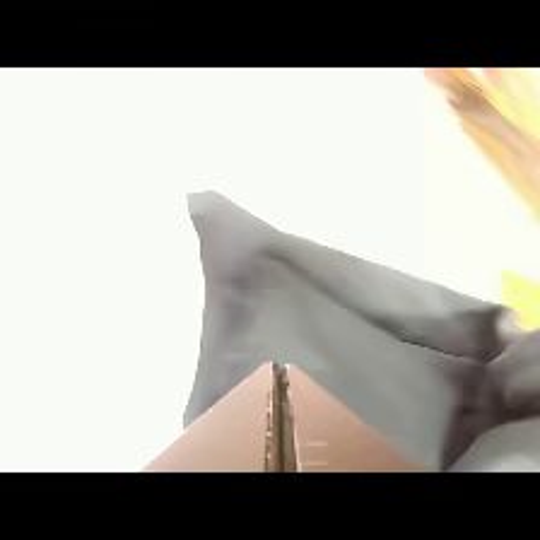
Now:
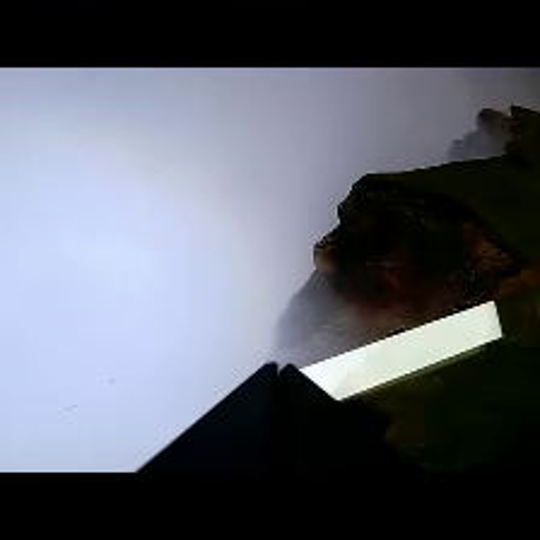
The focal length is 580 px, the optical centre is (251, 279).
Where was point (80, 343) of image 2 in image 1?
out of view
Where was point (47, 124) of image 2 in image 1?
out of view
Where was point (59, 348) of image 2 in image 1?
out of view
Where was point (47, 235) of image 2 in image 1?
out of view
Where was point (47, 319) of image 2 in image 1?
out of view
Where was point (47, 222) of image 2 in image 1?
out of view
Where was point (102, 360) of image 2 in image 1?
out of view
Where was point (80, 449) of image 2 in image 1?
out of view
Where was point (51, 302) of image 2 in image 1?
out of view
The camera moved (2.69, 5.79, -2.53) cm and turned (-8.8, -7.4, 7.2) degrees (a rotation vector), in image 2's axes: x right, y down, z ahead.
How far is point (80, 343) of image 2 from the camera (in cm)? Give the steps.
In image 1: out of view, so can't triangulate
Depth: about 42.5 cm
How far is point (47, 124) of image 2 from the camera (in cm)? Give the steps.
In image 1: out of view, so can't triangulate
Depth: about 42.9 cm
